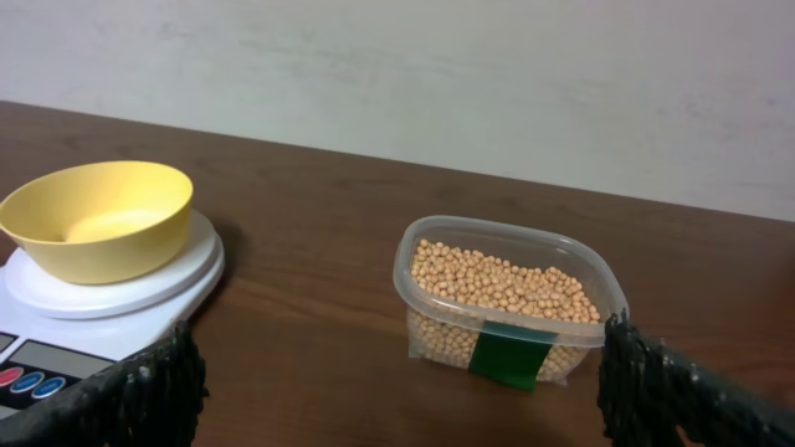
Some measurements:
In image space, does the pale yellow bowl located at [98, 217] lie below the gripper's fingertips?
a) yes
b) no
b
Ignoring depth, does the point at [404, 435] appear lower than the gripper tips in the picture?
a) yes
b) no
a
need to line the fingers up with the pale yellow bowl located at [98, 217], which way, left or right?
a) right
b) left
b
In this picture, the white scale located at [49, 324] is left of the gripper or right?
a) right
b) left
b
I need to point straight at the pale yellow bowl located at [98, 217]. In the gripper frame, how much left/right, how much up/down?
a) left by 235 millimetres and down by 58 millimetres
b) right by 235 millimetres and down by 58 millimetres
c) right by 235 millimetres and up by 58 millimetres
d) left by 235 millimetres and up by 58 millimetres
a
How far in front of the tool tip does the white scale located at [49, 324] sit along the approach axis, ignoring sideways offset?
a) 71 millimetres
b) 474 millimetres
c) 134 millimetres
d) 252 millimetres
c
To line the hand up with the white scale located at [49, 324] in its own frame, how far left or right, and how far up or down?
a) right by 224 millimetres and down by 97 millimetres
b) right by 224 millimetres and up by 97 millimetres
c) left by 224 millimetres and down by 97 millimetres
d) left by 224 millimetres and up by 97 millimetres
c
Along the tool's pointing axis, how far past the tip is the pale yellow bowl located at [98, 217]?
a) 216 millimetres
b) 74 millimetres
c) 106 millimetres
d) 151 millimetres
a
